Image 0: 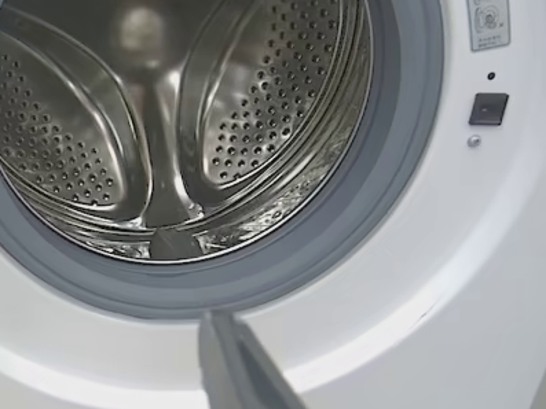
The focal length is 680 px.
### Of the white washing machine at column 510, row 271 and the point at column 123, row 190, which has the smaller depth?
the white washing machine at column 510, row 271

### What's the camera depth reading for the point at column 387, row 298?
56.7 cm

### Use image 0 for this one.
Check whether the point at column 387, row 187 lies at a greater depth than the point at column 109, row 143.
no

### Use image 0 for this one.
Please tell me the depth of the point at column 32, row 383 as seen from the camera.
50.5 cm

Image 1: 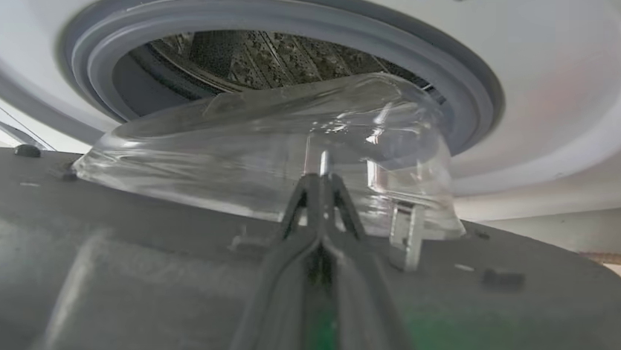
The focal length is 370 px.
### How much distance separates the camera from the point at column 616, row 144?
24.8 cm

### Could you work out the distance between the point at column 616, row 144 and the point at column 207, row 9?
28.0 cm

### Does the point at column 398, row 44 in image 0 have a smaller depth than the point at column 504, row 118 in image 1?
no

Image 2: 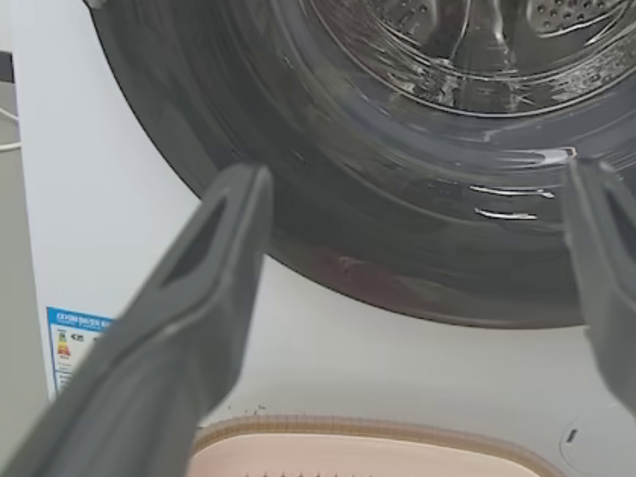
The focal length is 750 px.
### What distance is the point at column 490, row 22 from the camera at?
47.1 cm

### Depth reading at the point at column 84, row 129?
52.2 cm

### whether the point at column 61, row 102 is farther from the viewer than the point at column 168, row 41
yes

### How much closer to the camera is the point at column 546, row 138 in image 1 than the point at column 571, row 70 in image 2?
19.3 cm

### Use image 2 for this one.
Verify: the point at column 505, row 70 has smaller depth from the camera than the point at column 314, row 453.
yes

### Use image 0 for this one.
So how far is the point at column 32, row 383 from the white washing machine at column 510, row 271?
37.4 cm

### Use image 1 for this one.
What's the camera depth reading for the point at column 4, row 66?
25.4 cm

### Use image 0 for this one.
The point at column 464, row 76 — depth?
51.7 cm

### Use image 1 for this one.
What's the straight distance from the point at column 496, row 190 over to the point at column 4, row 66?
46.2 cm

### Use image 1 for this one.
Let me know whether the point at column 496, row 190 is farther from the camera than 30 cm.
yes

